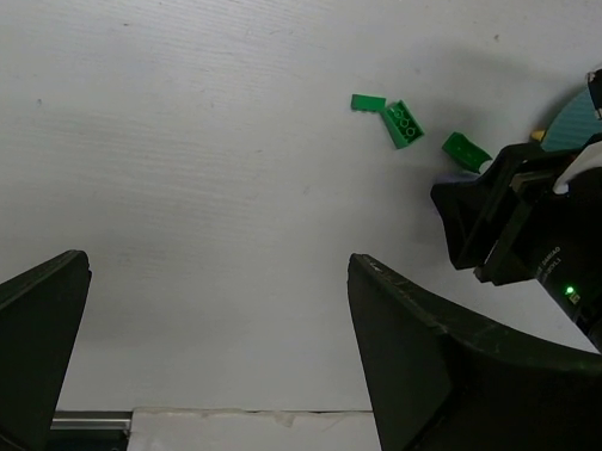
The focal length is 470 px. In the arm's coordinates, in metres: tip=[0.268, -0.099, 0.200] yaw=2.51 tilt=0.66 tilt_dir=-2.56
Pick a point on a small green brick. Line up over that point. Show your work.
Small green brick: pixel (404, 129)
Going straight down, the gripper lands at: (156, 162)
Offset right in the image ≈ 0.183 m
Offset up in the image ≈ 0.019 m
Image right, in the arm's axes = (cos(yaw), sin(yaw)) = (cos(2.51), sin(2.51)) = (-0.807, 0.590)
Image up, in the arm's axes = (-sin(yaw), cos(yaw)) = (-0.590, -0.807)
Move = offset right · image right + offset up · image up = 0.183 · (-0.807, 0.590) + 0.019 · (-0.590, -0.807) = (-0.159, 0.093) m
New position = tip + move = (0.268, -0.099) + (-0.159, 0.093) = (0.109, -0.006) m
Length of the move = √((-0.159)² + 0.093²) = 0.184 m
Already lined up (within 0.02 m)? 0.184 ≥ 0.02, so no
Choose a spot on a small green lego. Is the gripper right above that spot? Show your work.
Small green lego: pixel (468, 155)
Going straight down, the gripper lands at: (156, 162)
Offset right in the image ≈ 0.244 m
Offset up in the image ≈ -0.004 m
Image right, in the arm's axes = (cos(yaw), sin(yaw)) = (cos(2.51), sin(2.51)) = (-0.807, 0.590)
Image up, in the arm's axes = (-sin(yaw), cos(yaw)) = (-0.590, -0.807)
Move = offset right · image right + offset up · image up = 0.244 · (-0.807, 0.590) + (-0.004) · (-0.590, -0.807) = (-0.195, 0.147) m
New position = tip + move = (0.268, -0.099) + (-0.195, 0.147) = (0.073, 0.048) m
Length of the move = √((-0.195)² + 0.147²) = 0.244 m
Lined up (within 0.02 m)? 0.244 ≥ 0.02, so no
